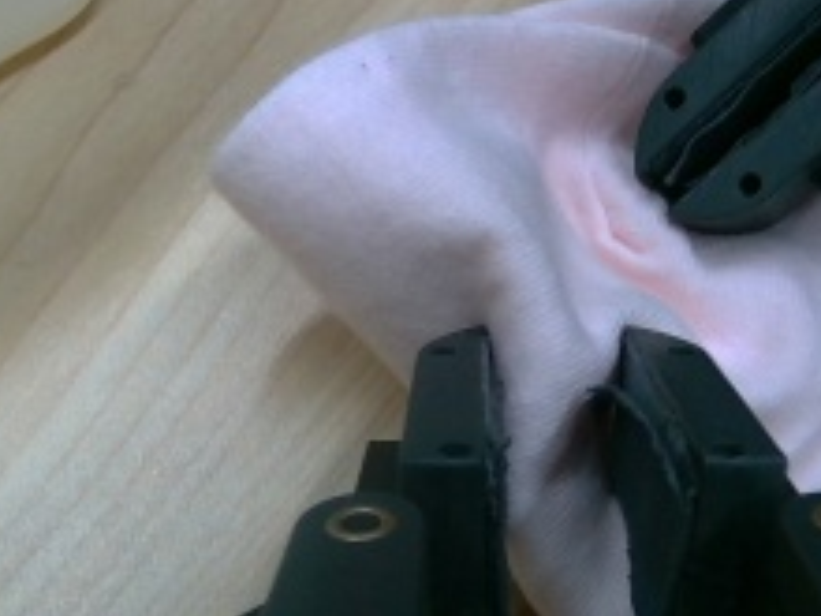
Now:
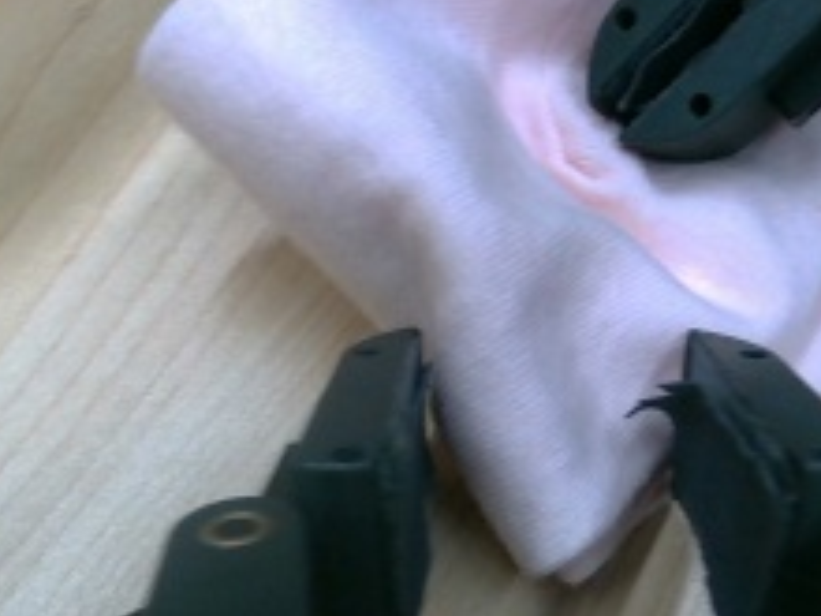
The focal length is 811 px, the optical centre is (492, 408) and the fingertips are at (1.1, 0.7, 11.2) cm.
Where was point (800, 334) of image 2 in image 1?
out of view
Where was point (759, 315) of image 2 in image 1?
[803, 385]
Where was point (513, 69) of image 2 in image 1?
[557, 147]
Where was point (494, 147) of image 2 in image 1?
[546, 217]
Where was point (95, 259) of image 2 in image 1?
[138, 327]
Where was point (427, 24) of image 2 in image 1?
[482, 110]
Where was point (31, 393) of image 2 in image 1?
[76, 462]
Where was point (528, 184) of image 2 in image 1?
[577, 255]
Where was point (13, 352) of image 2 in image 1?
[57, 420]
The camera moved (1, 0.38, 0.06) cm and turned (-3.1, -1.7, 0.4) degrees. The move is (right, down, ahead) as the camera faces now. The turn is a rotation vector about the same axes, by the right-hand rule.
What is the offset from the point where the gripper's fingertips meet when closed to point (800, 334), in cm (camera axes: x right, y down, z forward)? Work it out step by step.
In image 1: out of view, so can't triangulate
Depth by eye: about 11.2 cm
Right of the camera = (x - centre x) * depth / focal length = (800 - 492) * 11.2 / 811 = 4.3 cm
Down from the camera = (y - centre y) * depth / focal length = (334 - 408) * 11.2 / 811 = -1.0 cm
From the fingertips = (right, down, depth) - fingertips = (4.3, -1.0, 11.2) - (1.1, 0.7, 11.2) = (3.2, -1.7, 0.0) cm
If I closed now, would that point be between the fingertips? maybe
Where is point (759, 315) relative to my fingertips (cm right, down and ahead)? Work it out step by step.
In image 1: (803, 385)
Lens distortion: small
Without the rotation = (803, 385) rotated by (3.1, 1.7, -0.4) degrees = (832, 338)
Parallax in x = 832 - 759 = 73 px
Pixels from centre = 832 - 492 = 340 px
Depth = (focal length * move right - pixels from centre * move ahead) / parallax = (811 * 1 - 340 * 0.06) / 73 = (811 - 20.4) / 73 = 790.6 / 73 = 10.8 cm
Right of the camera = (x - centre x) * depth / focal length = (759 - 492) * 10.8 / 811 = 3.6 cm
Down from the camera = (y - centre y) * depth / focal length = (315 - 408) * 10.8 / 811 = -1.2 cm
From the fingertips = (right, down, depth) - fingertips = (3.6, -1.2, 10.8) - (1.1, 0.7, 11.2) = (2.5, -1.9, -0.4) cm
If I closed now, would that point be between the fingertips? no
